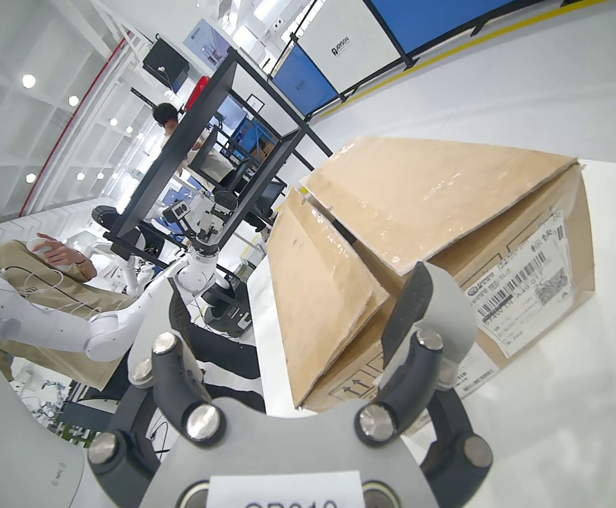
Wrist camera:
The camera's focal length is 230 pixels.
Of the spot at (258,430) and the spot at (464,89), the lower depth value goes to the spot at (258,430).
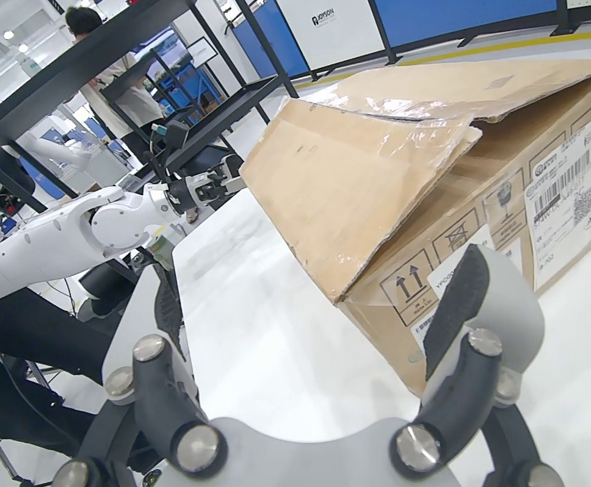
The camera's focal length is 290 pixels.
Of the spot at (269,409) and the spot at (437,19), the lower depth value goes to the spot at (269,409).
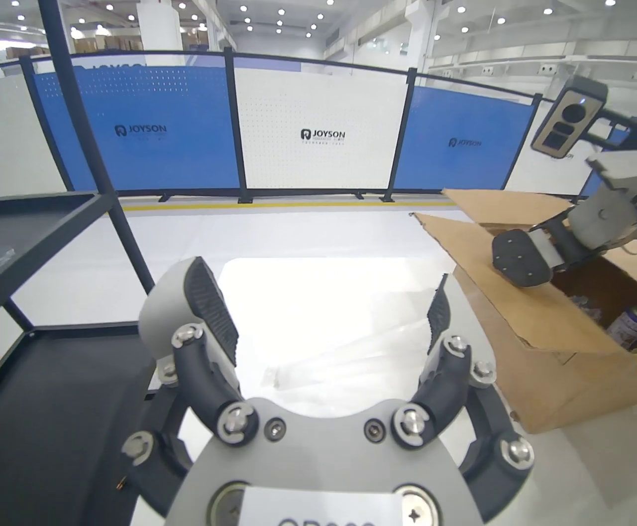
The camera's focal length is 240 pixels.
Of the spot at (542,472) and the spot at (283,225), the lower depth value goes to the spot at (542,472).
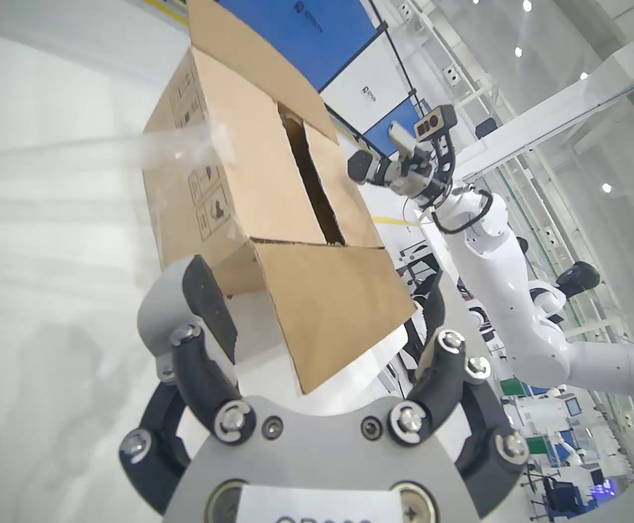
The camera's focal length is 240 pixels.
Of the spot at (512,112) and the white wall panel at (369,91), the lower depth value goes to the white wall panel at (369,91).
